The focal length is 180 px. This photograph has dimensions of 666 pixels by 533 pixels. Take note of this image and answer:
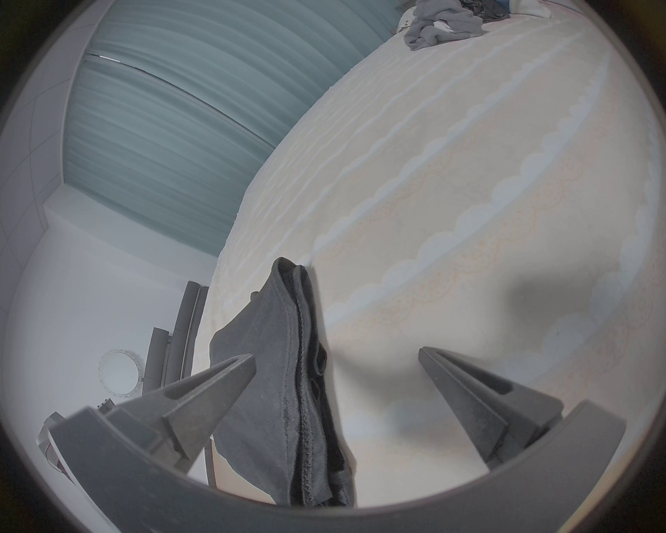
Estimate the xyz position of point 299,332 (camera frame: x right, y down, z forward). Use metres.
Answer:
(-0.026, 0.050, 0.133)

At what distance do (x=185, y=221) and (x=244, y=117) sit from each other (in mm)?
1339

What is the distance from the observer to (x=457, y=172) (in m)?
0.10

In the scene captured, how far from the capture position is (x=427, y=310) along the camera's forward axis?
8.8cm

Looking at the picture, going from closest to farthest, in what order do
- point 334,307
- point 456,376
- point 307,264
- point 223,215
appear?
point 456,376 → point 334,307 → point 307,264 → point 223,215

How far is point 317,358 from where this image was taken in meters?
0.12

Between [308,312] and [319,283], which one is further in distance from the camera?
[319,283]

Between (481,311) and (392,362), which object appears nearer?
(481,311)

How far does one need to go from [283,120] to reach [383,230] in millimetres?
1523

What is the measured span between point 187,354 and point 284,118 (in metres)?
2.32

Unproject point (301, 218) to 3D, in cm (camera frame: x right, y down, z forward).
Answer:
(-4.3, -6.6, 24.2)

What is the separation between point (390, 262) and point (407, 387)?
0.08 metres

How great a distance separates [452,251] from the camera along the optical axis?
0.09 m

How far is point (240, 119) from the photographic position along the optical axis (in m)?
1.04

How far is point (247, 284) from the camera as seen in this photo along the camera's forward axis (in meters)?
0.31

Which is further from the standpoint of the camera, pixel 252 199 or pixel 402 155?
pixel 252 199

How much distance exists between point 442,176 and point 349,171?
0.391ft

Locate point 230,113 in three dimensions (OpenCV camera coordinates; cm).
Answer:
(-77.9, -116.0, 98.1)

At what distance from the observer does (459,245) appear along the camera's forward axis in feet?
0.28

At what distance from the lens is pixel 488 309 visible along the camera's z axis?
6.6 cm

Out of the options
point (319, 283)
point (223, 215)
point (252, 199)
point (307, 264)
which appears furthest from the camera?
point (223, 215)

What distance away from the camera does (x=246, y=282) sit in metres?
0.32

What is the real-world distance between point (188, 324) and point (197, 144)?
69.16 inches
